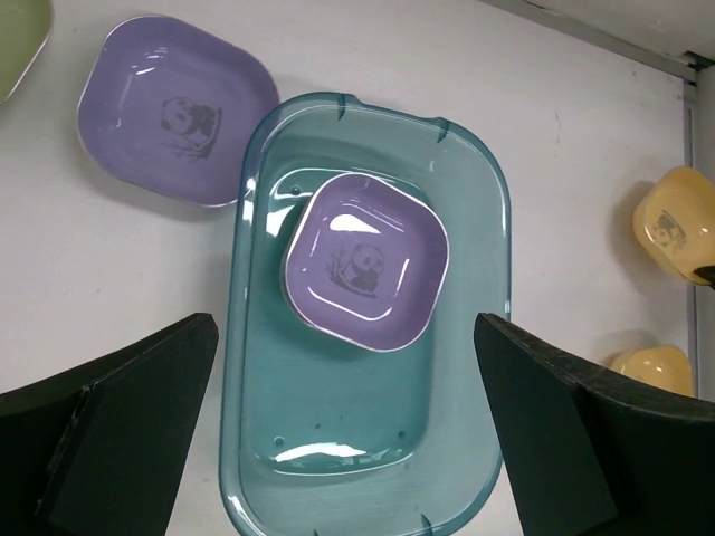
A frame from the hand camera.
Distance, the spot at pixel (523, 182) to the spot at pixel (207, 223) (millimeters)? about 369mm
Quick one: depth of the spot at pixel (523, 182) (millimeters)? about 529mm
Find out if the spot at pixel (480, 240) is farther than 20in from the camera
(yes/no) no
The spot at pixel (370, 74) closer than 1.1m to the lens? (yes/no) yes
